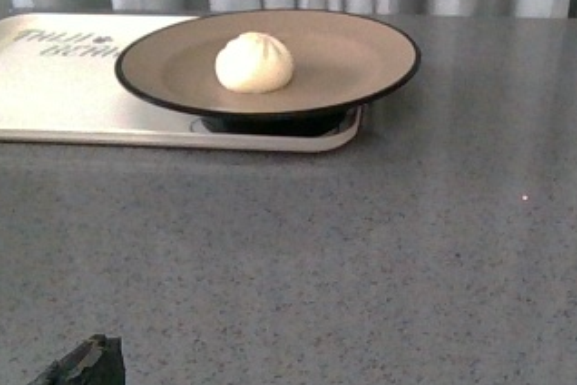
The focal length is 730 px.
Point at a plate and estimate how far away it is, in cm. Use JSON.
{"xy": [352, 59], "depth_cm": 58.4}
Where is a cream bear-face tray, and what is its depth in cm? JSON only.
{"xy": [29, 78], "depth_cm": 62.7}
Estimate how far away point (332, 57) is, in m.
0.595
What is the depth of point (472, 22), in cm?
77.5
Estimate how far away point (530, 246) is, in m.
0.414
